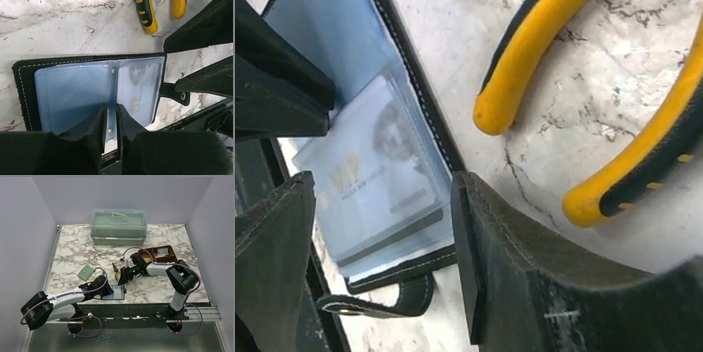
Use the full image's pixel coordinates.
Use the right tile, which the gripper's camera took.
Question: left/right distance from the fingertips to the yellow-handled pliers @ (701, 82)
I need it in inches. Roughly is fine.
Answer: right 3

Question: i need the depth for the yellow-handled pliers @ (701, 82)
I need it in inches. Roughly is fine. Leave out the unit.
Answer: 4

